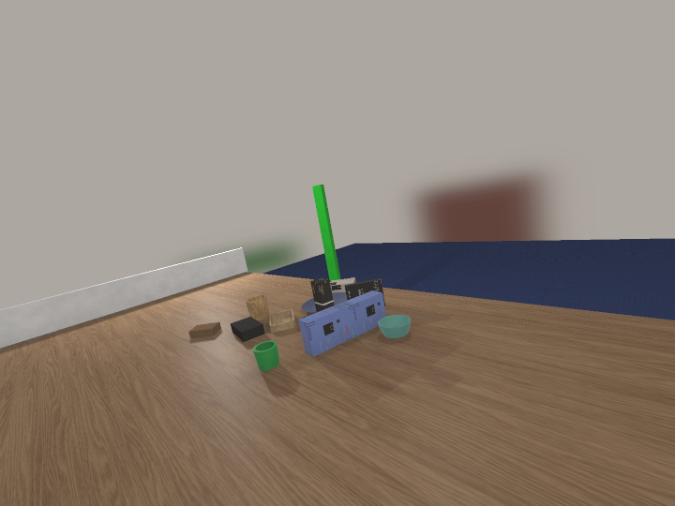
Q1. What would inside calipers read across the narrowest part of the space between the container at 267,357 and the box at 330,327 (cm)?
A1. 5.4

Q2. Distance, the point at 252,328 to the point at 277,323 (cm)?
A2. 8.1

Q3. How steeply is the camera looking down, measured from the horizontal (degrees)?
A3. 10

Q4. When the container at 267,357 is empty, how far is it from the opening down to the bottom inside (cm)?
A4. 3.3

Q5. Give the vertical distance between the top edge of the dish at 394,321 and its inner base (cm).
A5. 2.4

